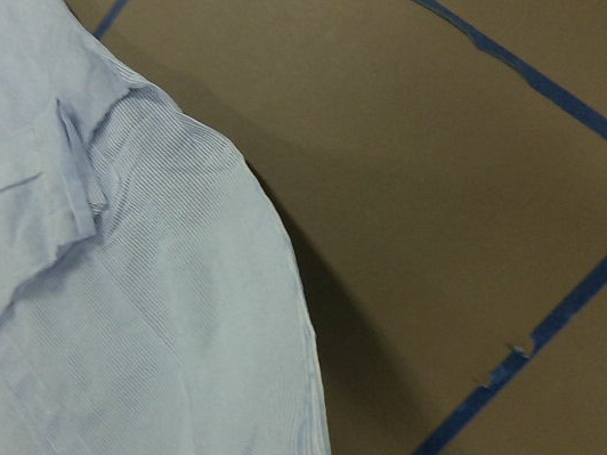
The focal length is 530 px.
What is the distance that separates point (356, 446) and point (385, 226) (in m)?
0.14

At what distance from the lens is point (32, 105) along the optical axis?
439 mm

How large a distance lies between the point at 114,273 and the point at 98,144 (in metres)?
0.11

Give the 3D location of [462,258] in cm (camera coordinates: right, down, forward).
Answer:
(9.8, 1.9, 33.0)

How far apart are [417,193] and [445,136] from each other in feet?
0.13

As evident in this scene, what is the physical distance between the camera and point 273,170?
0.38 m

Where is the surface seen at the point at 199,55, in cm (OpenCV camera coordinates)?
(-8.0, -13.3, 40.2)

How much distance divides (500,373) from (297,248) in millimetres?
148

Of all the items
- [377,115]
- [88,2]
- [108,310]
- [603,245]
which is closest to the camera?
[603,245]

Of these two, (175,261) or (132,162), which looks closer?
(175,261)

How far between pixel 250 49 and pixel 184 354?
0.23 metres

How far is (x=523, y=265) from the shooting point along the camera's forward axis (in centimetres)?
31.9

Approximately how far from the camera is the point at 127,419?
1.239 ft

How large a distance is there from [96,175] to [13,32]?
16.2 centimetres

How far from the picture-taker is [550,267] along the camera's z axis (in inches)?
12.36

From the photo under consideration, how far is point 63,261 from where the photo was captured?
1.347 ft

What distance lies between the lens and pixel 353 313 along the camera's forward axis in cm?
34.8

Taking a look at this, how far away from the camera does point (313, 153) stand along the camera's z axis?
0.37m

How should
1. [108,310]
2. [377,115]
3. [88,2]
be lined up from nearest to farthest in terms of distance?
[377,115]
[108,310]
[88,2]

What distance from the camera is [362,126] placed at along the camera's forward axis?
0.36 metres

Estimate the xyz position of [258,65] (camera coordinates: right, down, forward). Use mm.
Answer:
(-33, -120, 386)

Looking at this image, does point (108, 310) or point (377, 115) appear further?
point (108, 310)

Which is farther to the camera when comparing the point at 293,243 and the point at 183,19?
the point at 183,19
